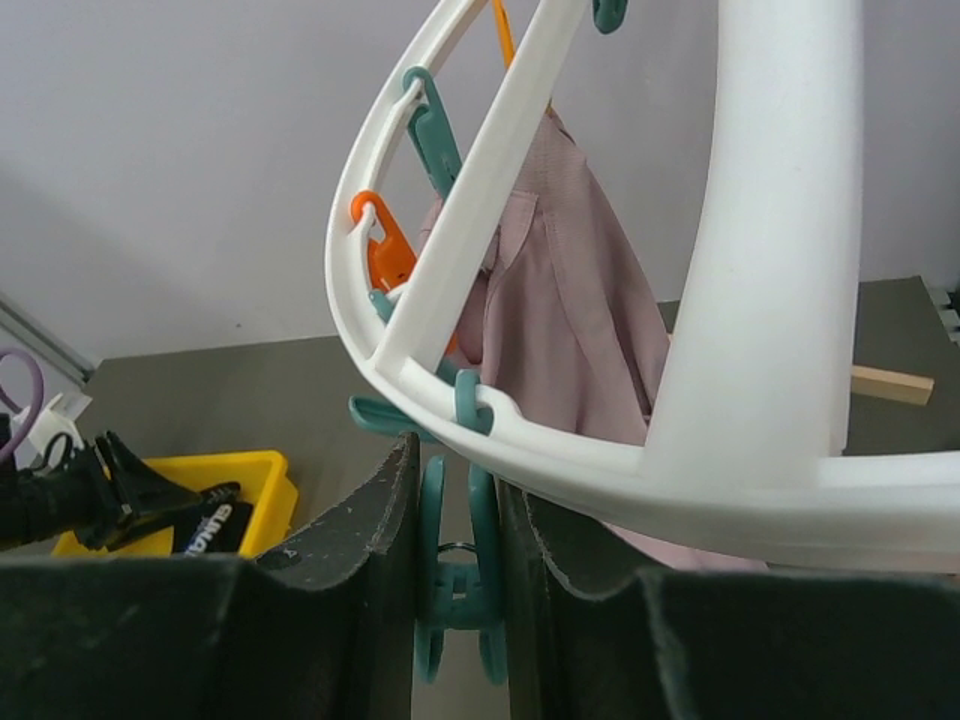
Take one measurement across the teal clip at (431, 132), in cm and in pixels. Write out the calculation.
True span: about 1.6 cm
Endpoints: (413, 139), (449, 126)
Span in pixels = sqrt((449 - 413)^2 + (139 - 126)^2) = 38 px
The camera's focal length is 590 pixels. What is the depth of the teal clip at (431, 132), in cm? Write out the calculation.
Distance = focal length * true span / span in pixels = 590 * 1.6 / 38 = 24.8 cm
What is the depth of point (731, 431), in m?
0.10
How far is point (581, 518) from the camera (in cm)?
9.1
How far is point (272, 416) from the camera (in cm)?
72.8
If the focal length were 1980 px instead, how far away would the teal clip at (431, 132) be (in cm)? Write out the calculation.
Distance = focal length * true span / span in pixels = 1980 * 1.6 / 38 = 83.4 cm
